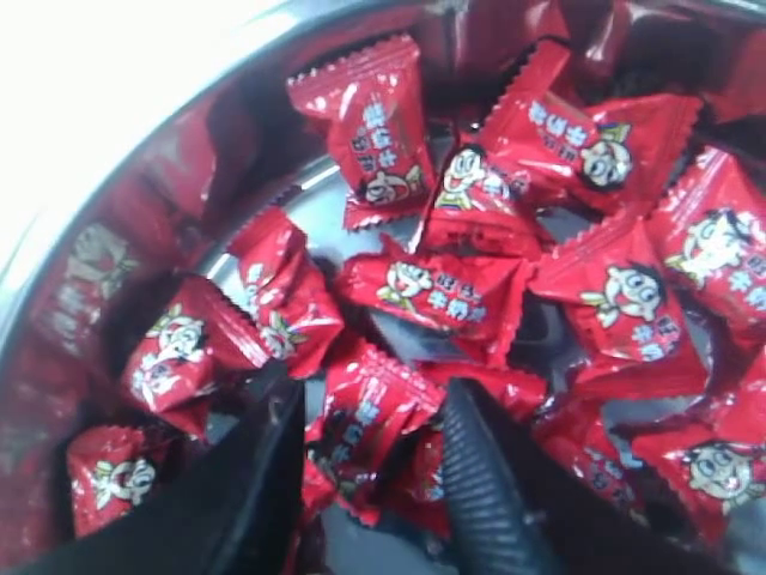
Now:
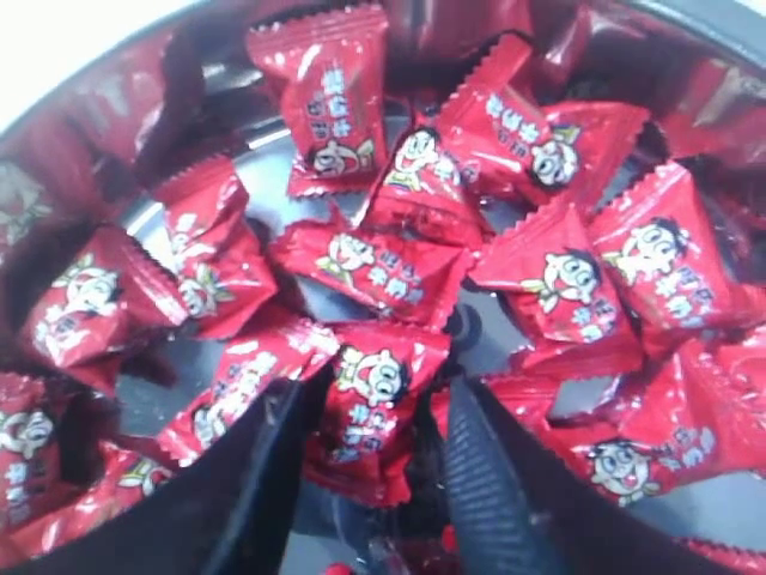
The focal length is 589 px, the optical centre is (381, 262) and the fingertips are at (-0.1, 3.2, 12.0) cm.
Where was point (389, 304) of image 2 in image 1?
[453, 326]
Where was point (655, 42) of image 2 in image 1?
[699, 22]
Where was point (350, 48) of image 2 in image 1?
[385, 81]
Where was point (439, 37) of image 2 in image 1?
[475, 54]
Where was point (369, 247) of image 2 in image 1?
[425, 272]
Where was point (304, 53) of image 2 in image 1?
[343, 93]
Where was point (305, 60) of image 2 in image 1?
[345, 99]
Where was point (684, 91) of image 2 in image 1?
[733, 72]
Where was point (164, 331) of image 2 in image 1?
[249, 374]
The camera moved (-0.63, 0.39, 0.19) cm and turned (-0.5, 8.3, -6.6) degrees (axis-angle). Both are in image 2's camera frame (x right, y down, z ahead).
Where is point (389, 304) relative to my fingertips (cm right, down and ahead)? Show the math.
Match in image 1: (453, 326)
Lens distortion: small
Corrected for the turn = (453, 326) rotated by (0.5, -8.3, 6.6) degrees = (360, 323)
Parallax in x = 360 - 389 = -29 px
Pixels from centre = 360 - 381 = -21 px
Depth = (focal length × move right - pixels from centre × move ahead) / parallax = (589 × (-0.63) - (-21) × 0.19) / (-29) = (-371.07 - (-3.99)) / (-29) = -367.08 / (-29) = 12.7 cm
Right of the camera = (x - centre x) × depth / focal length = (389 - 381) × 12.7 / 589 = 0.2 cm
Down from the camera = (y - centre y) × depth / focal length = (304 - 262) × 12.7 / 589 = 0.9 cm
Offset = (right, down, depth) - fingertips = (0.2, 0.9, 12.7) - (-0.1, 3.2, 12.0) = (0.3, -2.3, 0.7) cm
Between the fingers? no
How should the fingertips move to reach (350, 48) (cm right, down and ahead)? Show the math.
Match in image 1: (385, 81)
Lens distortion: small
Corrected for the turn = (385, 81) rotated by (0.5, -8.3, 6.6) degrees = (321, 71)
Parallax in x = 321 - 350 = -29 px
Pixels from centre = 321 - 381 = -60 px
Depth = (focal length × move right - pixels from centre × move ahead) / parallax = (589 × (-0.63) - (-60) × 0.19) / (-29) = (-371.07 - (-11.4)) / (-29) = -359.67 / (-29) = 12.4 cm
Right of the camera = (x - centre x) × depth / focal length = (350 - 381) × 12.4 / 589 = -0.7 cm
Down from the camera = (y - centre y) × depth / focal length = (48 - 262) × 12.4 / 589 = -4.5 cm
Offset = (right, down, depth) - fingertips = (-0.7, -4.5, 12.4) - (-0.1, 3.2, 12.0) = (-0.6, -7.7, 0.4) cm
Between the fingers? no
